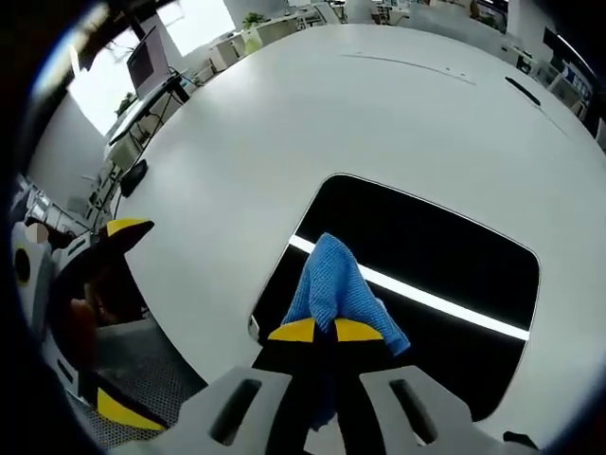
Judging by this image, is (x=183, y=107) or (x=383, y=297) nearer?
(x=383, y=297)

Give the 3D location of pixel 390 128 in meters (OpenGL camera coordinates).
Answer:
(0.088, 0.115, -0.193)

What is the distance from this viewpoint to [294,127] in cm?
22.6

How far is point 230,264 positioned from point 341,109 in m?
0.23

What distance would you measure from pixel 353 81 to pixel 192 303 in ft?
1.23

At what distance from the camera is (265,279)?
0.515ft

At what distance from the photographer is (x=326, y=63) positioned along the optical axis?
307 millimetres

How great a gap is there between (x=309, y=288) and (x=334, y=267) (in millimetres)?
19

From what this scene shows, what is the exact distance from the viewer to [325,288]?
10.3cm

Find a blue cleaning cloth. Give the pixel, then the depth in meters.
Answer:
(331, 284), 0.104 meters

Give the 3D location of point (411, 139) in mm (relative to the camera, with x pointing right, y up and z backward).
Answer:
(107, 97, -181)

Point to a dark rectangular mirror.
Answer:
(445, 256)

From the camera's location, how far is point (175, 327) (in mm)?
156

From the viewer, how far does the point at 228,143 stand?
24.9 centimetres

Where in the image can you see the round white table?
(312, 104)

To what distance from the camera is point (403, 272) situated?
13.2 centimetres

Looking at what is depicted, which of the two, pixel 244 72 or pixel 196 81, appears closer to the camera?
pixel 244 72

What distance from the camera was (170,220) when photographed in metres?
0.22

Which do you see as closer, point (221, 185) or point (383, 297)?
point (383, 297)

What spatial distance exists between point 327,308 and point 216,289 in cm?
11.9
